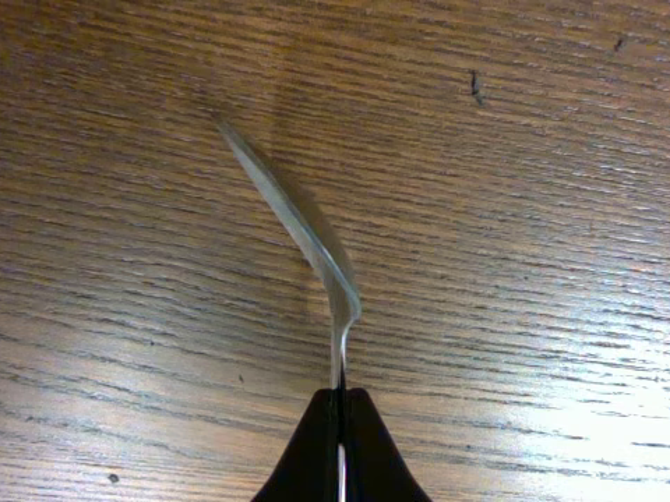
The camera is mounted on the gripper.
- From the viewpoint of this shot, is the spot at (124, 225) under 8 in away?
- yes
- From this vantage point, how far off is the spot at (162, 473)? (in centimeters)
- 11.3 cm
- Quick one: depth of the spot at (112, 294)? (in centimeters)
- 9.6 cm
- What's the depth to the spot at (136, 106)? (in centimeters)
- 8.3 cm
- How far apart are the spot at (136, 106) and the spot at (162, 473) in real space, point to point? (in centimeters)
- 8.8 cm
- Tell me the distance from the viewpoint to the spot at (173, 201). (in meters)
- 0.089 m
